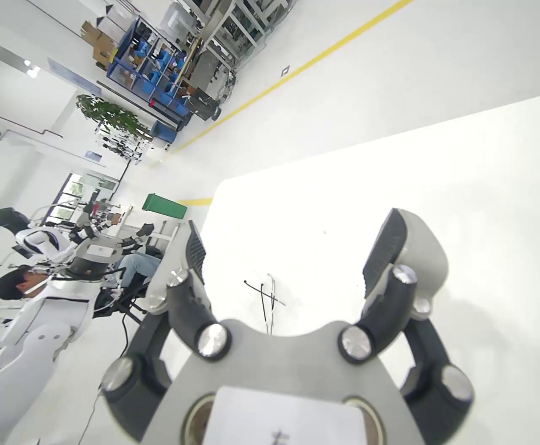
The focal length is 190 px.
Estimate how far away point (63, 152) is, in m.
4.697
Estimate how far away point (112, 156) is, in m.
5.320
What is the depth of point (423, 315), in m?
0.073
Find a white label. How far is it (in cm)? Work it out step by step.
Position in the image: (244, 416)
Edge pixels: (210, 415), (362, 415)
Size in the image = 362 − 210 = 152 px
Actual size ≈ 3.5 cm
Depth = focal length × actual size ÷ size in the image = 190 × 3.5 ÷ 152 = 4.4 cm
